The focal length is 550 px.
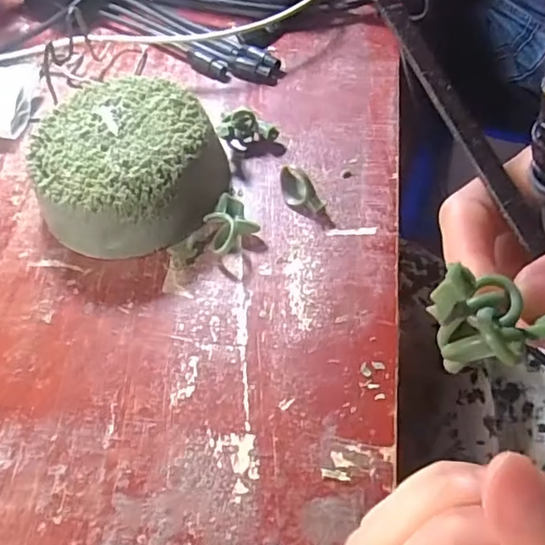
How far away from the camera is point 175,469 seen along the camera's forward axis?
0.821 ft

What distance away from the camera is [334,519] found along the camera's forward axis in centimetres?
23.3

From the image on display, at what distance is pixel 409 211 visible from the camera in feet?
1.74

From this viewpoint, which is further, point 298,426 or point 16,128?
point 16,128

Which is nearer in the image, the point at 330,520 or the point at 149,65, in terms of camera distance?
the point at 330,520

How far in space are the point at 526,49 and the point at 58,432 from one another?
63.1 centimetres

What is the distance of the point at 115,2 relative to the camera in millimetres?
437

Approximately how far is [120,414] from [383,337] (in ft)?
0.43

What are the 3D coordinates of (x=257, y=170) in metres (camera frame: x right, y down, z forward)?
(-0.009, -0.065, 0.343)

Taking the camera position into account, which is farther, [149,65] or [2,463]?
[149,65]

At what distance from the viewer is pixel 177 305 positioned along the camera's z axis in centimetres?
29.5

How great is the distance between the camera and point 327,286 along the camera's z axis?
0.29m

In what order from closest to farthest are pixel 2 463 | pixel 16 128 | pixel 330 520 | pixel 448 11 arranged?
pixel 330 520 < pixel 2 463 < pixel 16 128 < pixel 448 11

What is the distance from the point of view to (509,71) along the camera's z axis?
0.63 meters

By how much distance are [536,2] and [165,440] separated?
2.032 feet

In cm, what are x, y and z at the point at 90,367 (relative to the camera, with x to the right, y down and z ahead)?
(-9.0, 4.6, 28.0)

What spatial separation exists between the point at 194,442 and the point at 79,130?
0.589ft

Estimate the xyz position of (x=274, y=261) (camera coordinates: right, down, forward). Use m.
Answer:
(0.002, -0.007, 0.304)

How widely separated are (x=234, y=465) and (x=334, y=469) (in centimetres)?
4.4

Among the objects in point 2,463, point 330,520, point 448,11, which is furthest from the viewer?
point 448,11

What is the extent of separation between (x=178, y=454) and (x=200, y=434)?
1.3 centimetres

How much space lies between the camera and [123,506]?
24.4cm

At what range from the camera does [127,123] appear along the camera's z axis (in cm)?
30.8
